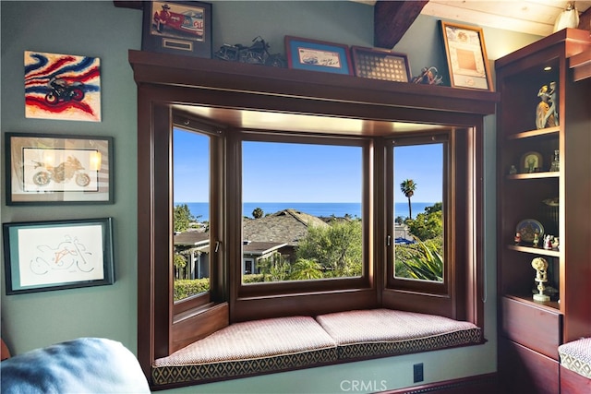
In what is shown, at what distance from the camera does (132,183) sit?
161cm

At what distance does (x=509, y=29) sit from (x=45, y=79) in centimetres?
279

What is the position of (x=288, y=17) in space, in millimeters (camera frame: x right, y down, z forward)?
(-40, -1038, 1877)

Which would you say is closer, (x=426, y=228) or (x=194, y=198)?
(x=194, y=198)

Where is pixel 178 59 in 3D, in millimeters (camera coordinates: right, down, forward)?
(-547, -644, 1516)

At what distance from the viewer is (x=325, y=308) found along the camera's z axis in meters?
2.22

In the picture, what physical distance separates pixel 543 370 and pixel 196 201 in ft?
7.39

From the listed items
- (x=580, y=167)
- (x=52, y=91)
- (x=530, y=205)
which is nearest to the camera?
(x=52, y=91)

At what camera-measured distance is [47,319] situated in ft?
4.99

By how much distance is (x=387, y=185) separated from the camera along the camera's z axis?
2.35 metres

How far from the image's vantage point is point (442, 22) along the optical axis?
2.11 metres

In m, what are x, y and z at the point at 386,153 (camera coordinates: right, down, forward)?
(0.66, -0.31, 2.34)

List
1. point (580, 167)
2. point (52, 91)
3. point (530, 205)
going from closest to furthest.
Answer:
point (52, 91), point (580, 167), point (530, 205)

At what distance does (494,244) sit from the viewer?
2.18m

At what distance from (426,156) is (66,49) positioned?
7.16 feet

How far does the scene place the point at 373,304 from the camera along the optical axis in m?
2.34

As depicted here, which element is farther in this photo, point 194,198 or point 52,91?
point 194,198

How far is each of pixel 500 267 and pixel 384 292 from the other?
78 centimetres

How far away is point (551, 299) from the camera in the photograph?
200cm

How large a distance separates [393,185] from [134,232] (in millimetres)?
1706

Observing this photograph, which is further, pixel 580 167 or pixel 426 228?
pixel 426 228

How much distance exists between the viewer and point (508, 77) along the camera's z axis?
7.04ft

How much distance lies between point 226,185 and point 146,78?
2.54 feet
